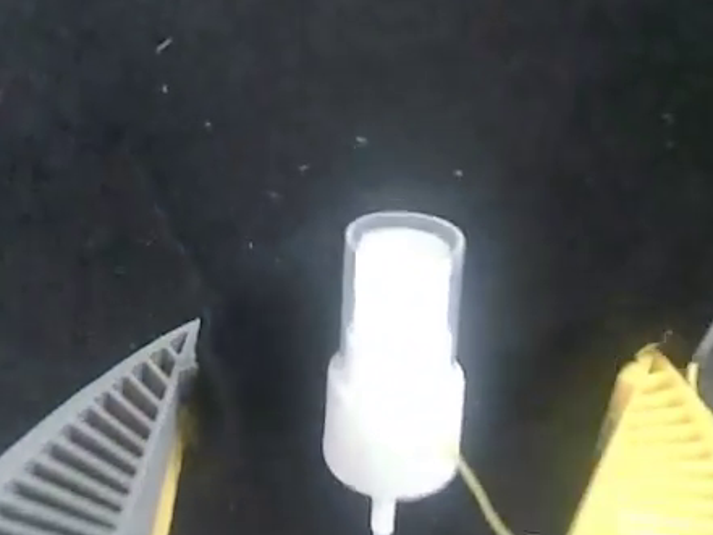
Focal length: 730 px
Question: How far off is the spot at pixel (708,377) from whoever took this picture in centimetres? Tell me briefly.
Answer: About 13.8 cm.

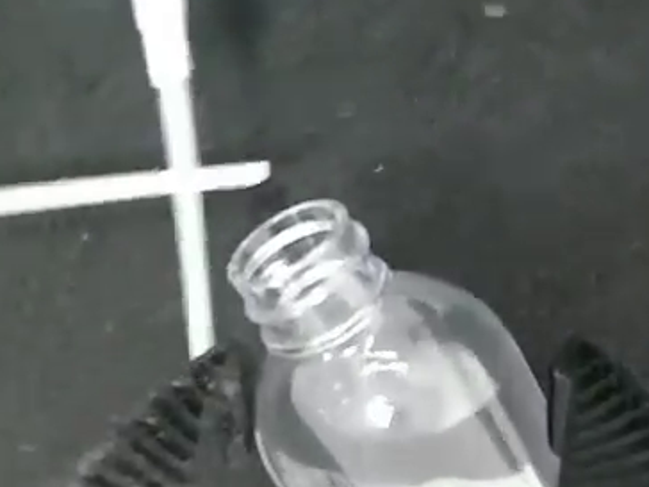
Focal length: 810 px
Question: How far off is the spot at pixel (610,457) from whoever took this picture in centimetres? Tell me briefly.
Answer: About 10.1 cm.

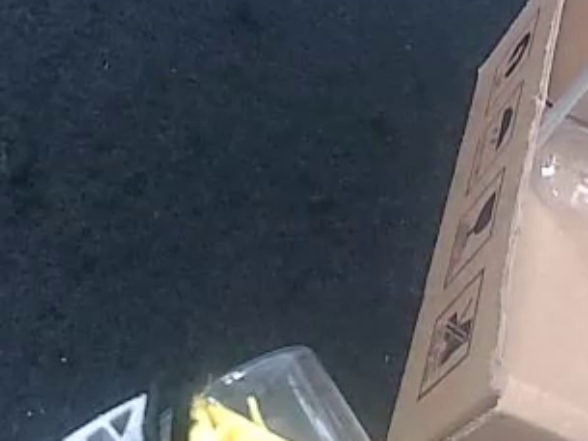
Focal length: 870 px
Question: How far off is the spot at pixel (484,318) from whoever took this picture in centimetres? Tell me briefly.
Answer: About 17.9 cm.

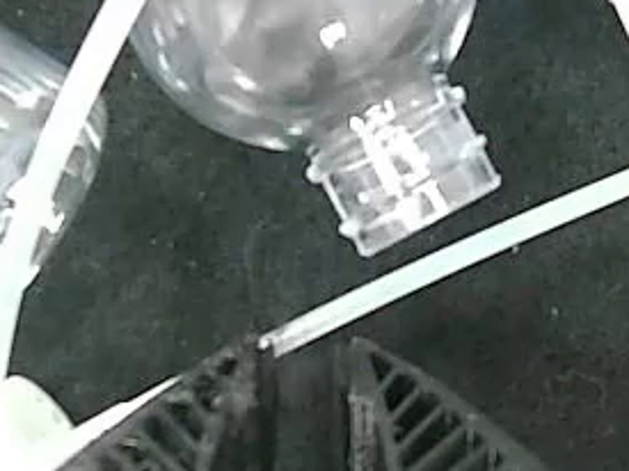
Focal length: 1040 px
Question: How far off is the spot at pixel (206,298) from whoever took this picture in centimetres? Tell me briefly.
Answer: About 14.0 cm.

